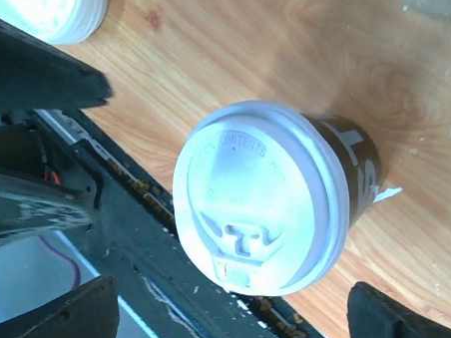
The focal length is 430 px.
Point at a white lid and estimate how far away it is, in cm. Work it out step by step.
Location: (260, 181)
Edge pixels: (260, 102), (260, 294)
Span in the image = 294 - 102 = 192 px
Actual span ≈ 8.3 cm
Distance = focal length * actual span / span in the image = 430 * 8.3 / 192 = 18.6 cm
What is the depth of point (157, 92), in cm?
33.6
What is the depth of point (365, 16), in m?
0.229
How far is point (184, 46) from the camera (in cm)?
30.7
